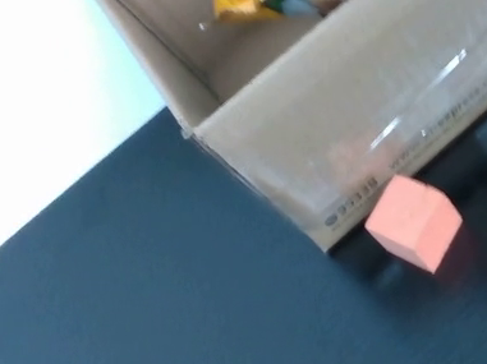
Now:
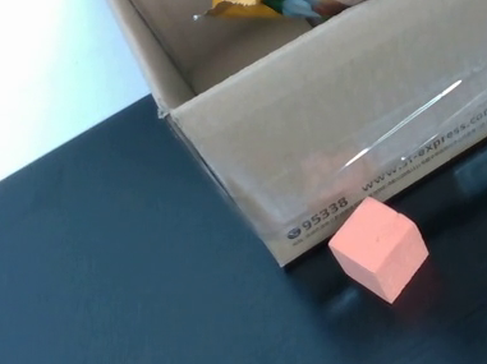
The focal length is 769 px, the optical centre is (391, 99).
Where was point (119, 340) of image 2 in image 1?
[185, 342]
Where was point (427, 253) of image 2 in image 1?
[460, 220]
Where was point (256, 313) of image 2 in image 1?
[308, 299]
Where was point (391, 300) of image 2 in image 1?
[433, 270]
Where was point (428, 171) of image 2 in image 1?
[450, 138]
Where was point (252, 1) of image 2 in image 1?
[252, 8]
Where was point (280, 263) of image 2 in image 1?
[323, 249]
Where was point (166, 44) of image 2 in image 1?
[178, 51]
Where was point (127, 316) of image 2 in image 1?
[188, 318]
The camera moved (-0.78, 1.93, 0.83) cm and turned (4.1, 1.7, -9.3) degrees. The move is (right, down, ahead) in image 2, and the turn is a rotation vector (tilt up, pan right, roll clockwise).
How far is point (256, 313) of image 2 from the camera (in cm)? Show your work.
Same point in image 1: (308, 299)
Lens distortion: small
Without the rotation = (308, 299) rotated by (-4.1, -1.7, 9.3) degrees = (246, 341)
Shift in y = 341 - 313 = 28 px
Pixels from centre = 341 - 99 = 242 px
Depth = (focal length * move down - pixels from centre * move ahead) / shift = (769 * 1.93 - 242 * 0.83) / 28 = (1484.17 - 200.86) / 28 = 1283.31 / 28 = 45.8 cm
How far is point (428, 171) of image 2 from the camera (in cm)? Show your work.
Same point in image 1: (450, 138)
Lens distortion: small
Without the rotation = (450, 138) rotated by (-4.1, -1.7, 9.3) degrees = (416, 200)
Shift in y = 200 - 171 = 29 px
Pixels from centre = 200 - 99 = 101 px
Depth = (focal length * move down - pixels from centre * move ahead) / shift = (769 * 1.93 - 101 * 0.83) / 29 = (1484.17 - 83.83) / 29 = 1400.34 / 29 = 48.3 cm
